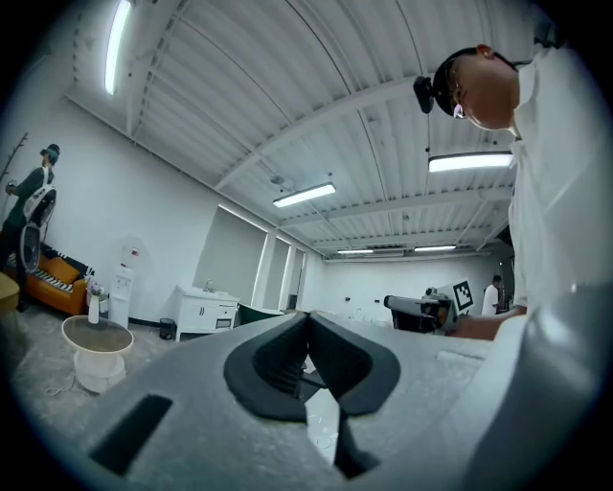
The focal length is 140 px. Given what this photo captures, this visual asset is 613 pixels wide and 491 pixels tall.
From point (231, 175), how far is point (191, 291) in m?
2.059

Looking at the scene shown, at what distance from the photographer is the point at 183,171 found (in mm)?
2011

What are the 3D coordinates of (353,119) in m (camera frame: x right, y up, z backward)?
(0.526, 1.382, -1.303)

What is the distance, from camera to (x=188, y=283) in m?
2.203

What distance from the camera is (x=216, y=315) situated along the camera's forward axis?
2.127m

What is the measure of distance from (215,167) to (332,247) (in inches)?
165.54

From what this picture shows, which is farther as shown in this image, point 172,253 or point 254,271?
point 254,271

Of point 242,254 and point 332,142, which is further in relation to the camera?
point 242,254

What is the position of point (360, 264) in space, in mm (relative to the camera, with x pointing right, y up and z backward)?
(2075, -875, -5398)

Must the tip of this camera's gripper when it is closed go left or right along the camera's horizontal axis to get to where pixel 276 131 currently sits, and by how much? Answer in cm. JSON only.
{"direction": "left", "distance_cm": 40.8}

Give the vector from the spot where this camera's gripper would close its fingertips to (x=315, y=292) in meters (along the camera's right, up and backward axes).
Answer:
(0.319, -1.929, -5.397)

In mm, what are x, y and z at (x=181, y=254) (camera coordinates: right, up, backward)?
(-2293, -236, -2147)

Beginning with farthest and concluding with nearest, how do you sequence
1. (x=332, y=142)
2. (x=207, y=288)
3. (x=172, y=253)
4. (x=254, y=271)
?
1. (x=254, y=271)
2. (x=207, y=288)
3. (x=172, y=253)
4. (x=332, y=142)

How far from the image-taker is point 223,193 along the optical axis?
2.702 meters

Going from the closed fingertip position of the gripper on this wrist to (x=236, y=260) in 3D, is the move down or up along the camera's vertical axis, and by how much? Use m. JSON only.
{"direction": "down", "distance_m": 0.385}

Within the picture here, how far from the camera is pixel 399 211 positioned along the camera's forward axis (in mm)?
2775

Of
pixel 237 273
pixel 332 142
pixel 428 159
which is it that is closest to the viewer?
pixel 428 159

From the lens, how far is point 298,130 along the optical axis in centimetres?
136.5

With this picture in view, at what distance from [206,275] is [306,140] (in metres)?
3.003

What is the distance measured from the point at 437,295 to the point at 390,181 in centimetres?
241.8

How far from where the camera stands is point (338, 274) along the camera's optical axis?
18.767ft

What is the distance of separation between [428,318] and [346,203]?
2913 mm

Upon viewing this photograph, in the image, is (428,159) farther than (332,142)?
No

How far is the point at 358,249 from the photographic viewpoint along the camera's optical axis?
480.4 centimetres

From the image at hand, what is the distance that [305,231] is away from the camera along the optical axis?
15.356 feet

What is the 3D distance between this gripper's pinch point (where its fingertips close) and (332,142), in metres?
2.074

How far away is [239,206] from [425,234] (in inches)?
196.74
